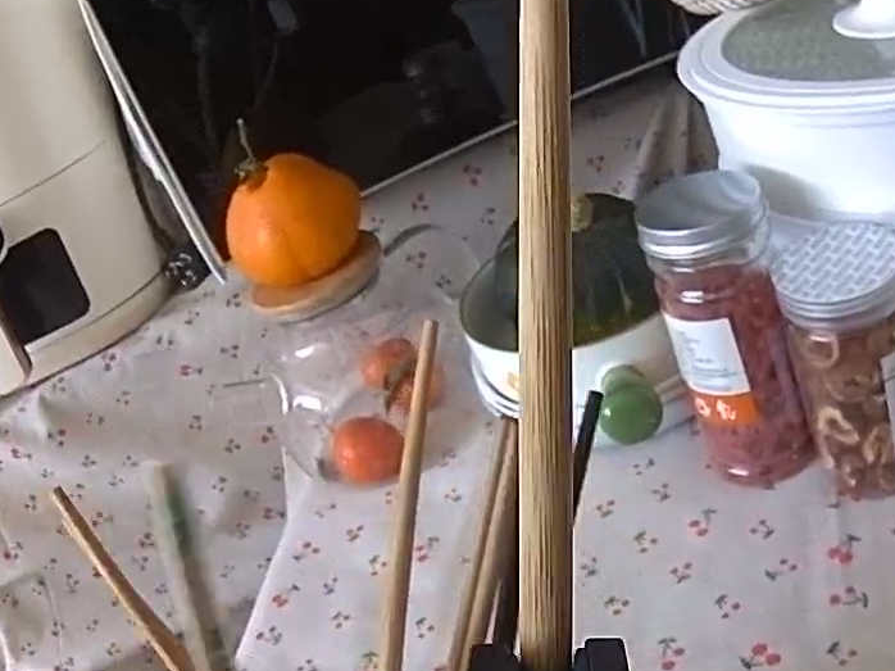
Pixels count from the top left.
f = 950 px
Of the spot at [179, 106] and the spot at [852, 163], the spot at [852, 163] is lower.
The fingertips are 8.9 inches off the table.
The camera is 12.8 inches above the table.
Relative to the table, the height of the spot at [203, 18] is 11.2 inches.
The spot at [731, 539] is 0.0 inches above the table.
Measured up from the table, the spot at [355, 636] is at 0.0 inches.
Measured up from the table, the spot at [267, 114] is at 8.1 inches.
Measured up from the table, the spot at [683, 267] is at 5.0 inches.
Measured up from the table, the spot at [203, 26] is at 11.0 inches.
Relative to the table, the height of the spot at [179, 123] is 9.0 inches.
